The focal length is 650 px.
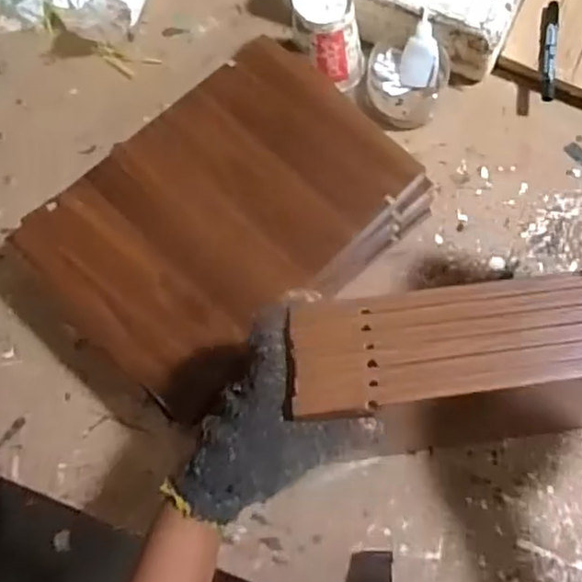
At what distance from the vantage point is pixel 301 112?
65.5cm

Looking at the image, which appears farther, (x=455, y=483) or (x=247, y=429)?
(x=455, y=483)

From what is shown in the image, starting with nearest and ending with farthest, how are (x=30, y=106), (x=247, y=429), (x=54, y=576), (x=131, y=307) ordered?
(x=247, y=429)
(x=131, y=307)
(x=30, y=106)
(x=54, y=576)

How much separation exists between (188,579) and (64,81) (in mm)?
558

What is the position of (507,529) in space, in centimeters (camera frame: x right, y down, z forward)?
(20.7, 22.4, 61.9)

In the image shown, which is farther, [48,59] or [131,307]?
[48,59]

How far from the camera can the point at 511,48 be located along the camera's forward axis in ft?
2.307

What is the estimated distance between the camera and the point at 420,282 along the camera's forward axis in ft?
2.280

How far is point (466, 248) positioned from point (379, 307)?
28.4 centimetres

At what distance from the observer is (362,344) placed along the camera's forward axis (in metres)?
0.440

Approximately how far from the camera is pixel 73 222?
62.6cm

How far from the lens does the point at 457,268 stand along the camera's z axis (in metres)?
0.689

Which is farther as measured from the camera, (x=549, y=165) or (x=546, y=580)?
(x=549, y=165)

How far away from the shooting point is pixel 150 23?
0.780 m

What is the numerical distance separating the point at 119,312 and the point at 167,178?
0.424 ft

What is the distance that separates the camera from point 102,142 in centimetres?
75.3

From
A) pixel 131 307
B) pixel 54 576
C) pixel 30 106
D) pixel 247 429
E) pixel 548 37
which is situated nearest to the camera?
pixel 247 429

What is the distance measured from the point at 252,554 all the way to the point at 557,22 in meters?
0.647

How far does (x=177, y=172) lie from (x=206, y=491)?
305 millimetres

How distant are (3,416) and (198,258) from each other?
0.246m

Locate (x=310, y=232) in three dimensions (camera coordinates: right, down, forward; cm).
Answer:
(2.1, -5.8, 63.5)

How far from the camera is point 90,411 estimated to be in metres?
0.681

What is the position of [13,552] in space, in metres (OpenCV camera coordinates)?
(-0.543, 0.515, 1.493)
